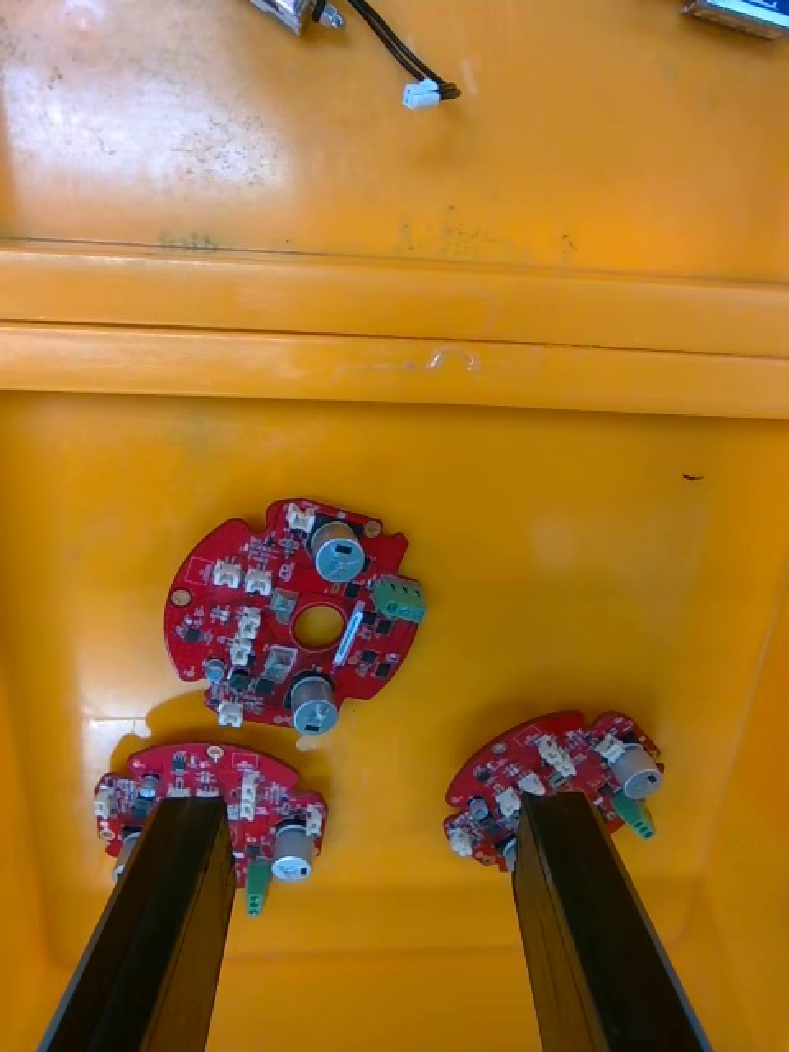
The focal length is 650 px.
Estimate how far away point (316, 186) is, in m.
0.196
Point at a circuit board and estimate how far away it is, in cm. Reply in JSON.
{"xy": [492, 791], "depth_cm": 26.0}
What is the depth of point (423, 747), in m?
0.266
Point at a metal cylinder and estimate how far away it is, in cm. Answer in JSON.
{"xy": [336, 553], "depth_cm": 20.8}
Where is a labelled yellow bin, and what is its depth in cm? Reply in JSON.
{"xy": [198, 268], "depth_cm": 14.3}
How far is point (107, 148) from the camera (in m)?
0.189
